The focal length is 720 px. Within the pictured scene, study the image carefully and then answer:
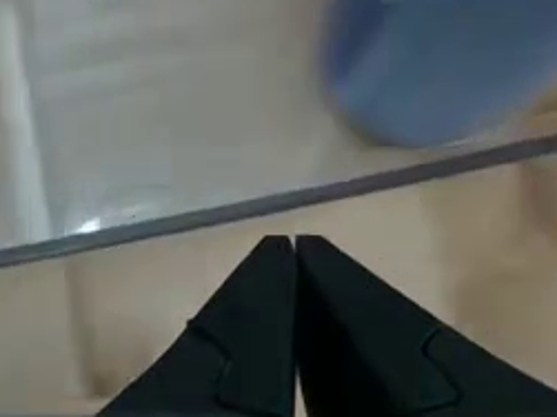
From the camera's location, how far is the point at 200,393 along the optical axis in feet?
0.205

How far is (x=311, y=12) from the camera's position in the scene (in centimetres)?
18.4

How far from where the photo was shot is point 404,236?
7.07 inches

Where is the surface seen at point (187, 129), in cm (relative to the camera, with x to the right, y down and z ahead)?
(-2.3, -2.0, 17.9)

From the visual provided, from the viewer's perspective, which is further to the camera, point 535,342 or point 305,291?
point 535,342

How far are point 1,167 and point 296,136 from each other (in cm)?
7.4

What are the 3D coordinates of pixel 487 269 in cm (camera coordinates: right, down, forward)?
(5.1, 1.4, 18.0)

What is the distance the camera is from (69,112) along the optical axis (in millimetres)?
178

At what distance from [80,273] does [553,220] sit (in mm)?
117

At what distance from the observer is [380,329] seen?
77 mm

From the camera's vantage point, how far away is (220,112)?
18.0 centimetres

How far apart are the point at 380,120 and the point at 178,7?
6.0 centimetres

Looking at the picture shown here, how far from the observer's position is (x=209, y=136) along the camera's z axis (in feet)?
0.587

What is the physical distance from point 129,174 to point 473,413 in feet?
0.427

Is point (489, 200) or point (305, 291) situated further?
point (489, 200)

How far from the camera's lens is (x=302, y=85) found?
0.182 metres

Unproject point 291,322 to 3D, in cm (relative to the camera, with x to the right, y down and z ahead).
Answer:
(0.1, 1.2, 7.8)

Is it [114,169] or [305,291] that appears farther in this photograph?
[114,169]

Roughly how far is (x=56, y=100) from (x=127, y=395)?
131 millimetres

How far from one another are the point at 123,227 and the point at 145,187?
0.44 inches

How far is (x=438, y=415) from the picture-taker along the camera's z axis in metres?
0.061
